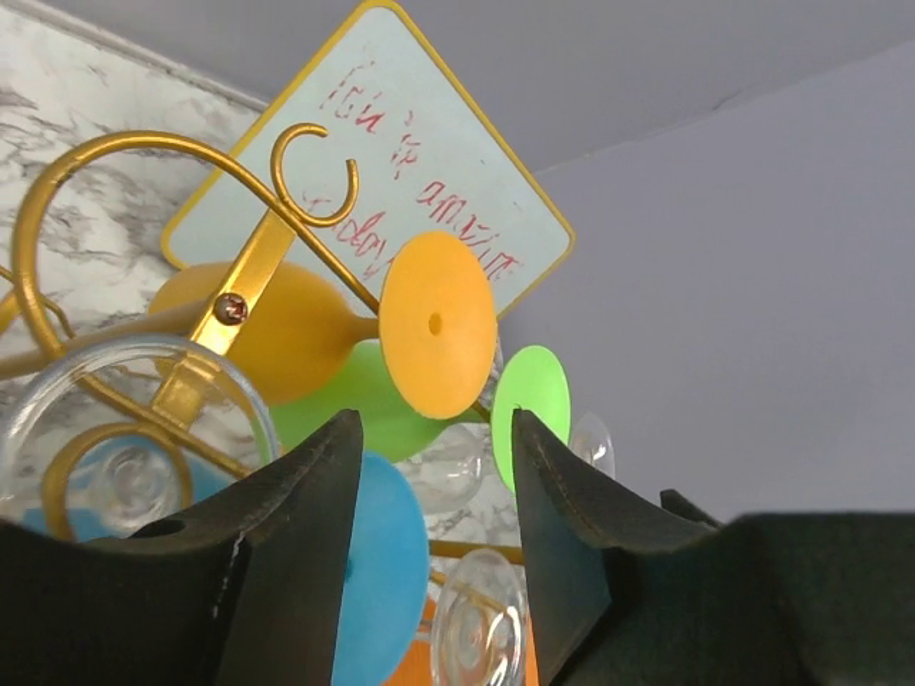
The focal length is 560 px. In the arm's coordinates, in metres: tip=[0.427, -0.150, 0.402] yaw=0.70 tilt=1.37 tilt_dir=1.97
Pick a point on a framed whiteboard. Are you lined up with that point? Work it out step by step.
Framed whiteboard: at (436, 167)
Where the gripper would land if it went straight down: (325, 438)
Gap right in the image: about 0.227 m
Gap up in the image: about 0.302 m
Image right, in the arm's axes = (cos(yaw), sin(yaw)) = (cos(0.70), sin(0.70)) = (0.765, 0.644)
Image up, in the arm's axes = (-sin(yaw), cos(yaw)) = (-0.644, 0.765)
Move = gap right * image right + gap up * image up = 0.227 * (0.765, 0.644) + 0.302 * (-0.644, 0.765) = (-0.021, 0.377) m
Target = tip + move = (0.427, -0.150) + (-0.021, 0.377) = (0.406, 0.227) m
Distance to move = sqrt((-0.021)^2 + 0.377^2) = 0.378 m
Lined up (within 0.02 m)? 0.378 >= 0.02, so no
